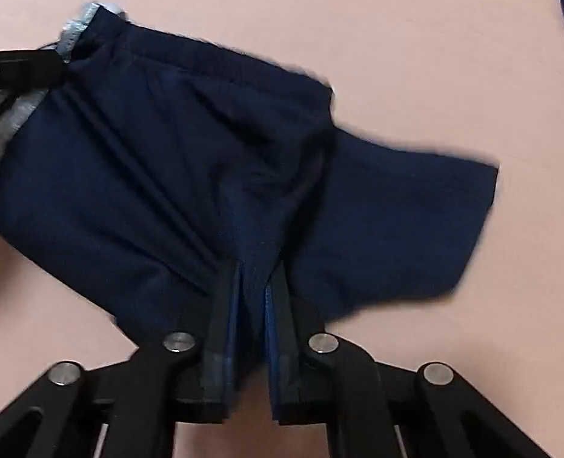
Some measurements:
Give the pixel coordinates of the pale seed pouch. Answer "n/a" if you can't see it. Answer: n/a
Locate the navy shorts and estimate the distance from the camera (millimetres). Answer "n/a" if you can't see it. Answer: (x=191, y=168), 140 millimeters
